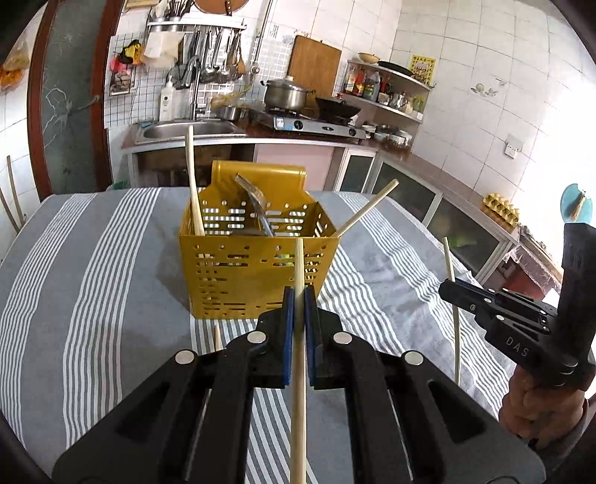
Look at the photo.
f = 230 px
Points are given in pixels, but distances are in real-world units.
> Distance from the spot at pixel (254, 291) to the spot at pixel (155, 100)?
approximately 139.4 centimetres
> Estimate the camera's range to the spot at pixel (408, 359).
approximately 6.2 centimetres
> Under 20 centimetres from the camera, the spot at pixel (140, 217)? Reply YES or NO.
NO
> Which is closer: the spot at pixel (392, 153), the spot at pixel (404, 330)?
the spot at pixel (404, 330)
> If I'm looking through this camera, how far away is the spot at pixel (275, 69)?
approximately 125.2 centimetres
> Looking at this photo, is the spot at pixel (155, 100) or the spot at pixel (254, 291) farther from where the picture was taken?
the spot at pixel (155, 100)
